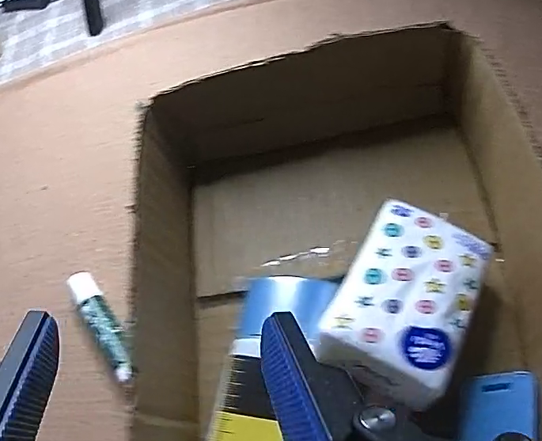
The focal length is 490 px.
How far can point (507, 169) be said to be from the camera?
20.4 cm

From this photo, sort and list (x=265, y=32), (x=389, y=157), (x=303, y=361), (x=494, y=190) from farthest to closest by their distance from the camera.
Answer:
(x=265, y=32) → (x=389, y=157) → (x=494, y=190) → (x=303, y=361)

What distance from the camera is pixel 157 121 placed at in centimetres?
23.8

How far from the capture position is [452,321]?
0.179 m

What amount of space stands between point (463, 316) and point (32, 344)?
0.154m

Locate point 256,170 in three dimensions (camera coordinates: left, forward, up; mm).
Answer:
(8, 269, 27)

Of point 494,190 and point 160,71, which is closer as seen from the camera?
point 494,190

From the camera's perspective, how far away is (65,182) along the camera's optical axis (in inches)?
12.03

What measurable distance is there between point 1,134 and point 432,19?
0.337m

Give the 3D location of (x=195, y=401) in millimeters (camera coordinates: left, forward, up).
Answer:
(33, 219, -86)

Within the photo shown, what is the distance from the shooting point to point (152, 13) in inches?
14.47

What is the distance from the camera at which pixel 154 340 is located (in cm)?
19.6

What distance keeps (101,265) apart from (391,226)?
0.166 m

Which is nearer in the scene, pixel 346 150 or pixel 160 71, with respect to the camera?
pixel 346 150

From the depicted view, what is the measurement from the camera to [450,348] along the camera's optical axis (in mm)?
173

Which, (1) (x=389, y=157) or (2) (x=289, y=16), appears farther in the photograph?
(2) (x=289, y=16)

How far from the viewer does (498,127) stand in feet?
0.671

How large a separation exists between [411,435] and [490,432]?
0.135 meters

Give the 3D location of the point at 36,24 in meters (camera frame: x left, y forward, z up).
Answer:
(0.222, 0.409, 0.194)

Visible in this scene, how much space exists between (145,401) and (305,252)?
0.352 ft

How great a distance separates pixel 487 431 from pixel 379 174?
0.452 ft

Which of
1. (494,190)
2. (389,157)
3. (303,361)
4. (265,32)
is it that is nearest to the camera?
(303,361)

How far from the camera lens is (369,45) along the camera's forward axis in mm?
220
